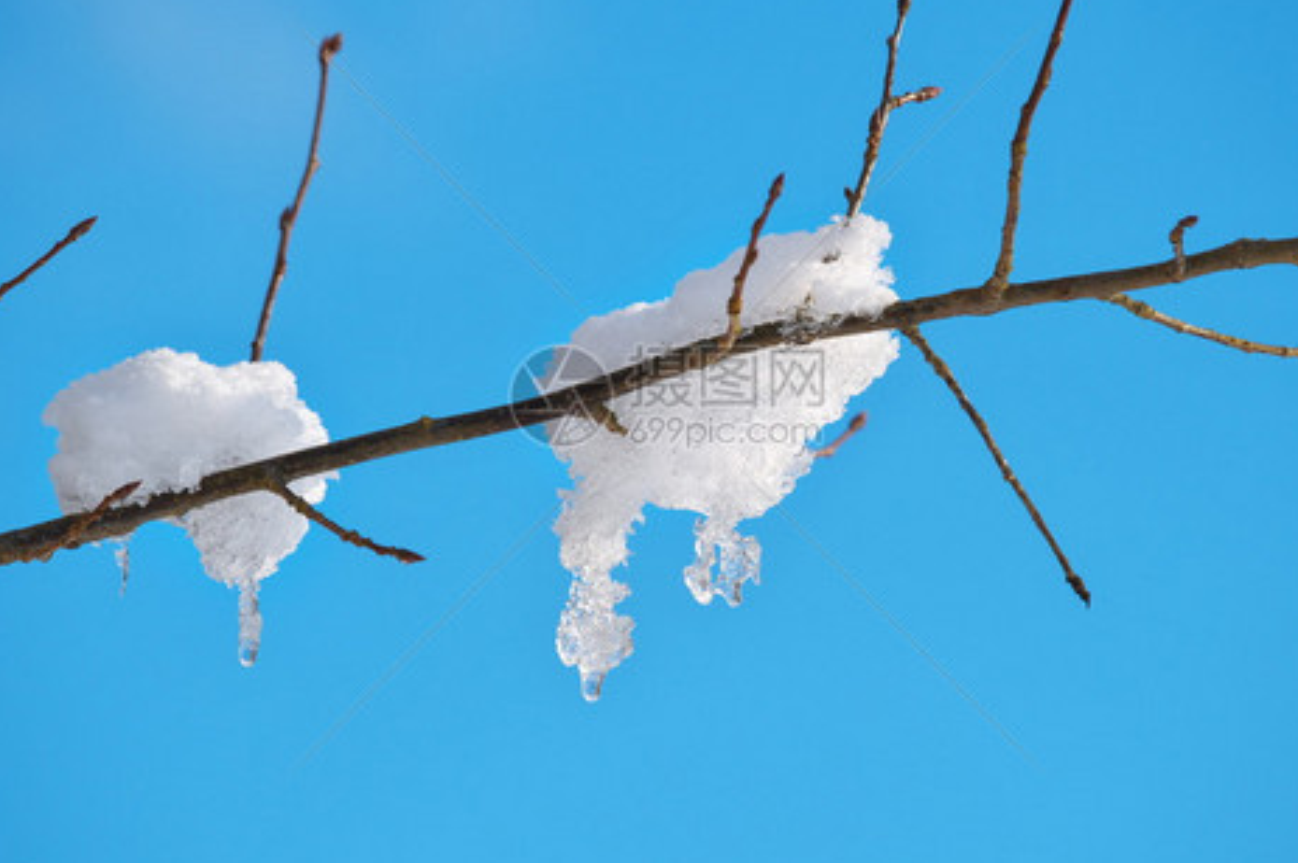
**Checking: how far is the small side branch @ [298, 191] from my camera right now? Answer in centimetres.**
27.4

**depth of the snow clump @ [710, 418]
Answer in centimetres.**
25.8

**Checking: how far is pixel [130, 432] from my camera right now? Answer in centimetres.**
26.1

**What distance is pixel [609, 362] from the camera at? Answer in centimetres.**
24.4

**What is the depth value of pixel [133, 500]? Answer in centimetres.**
25.4

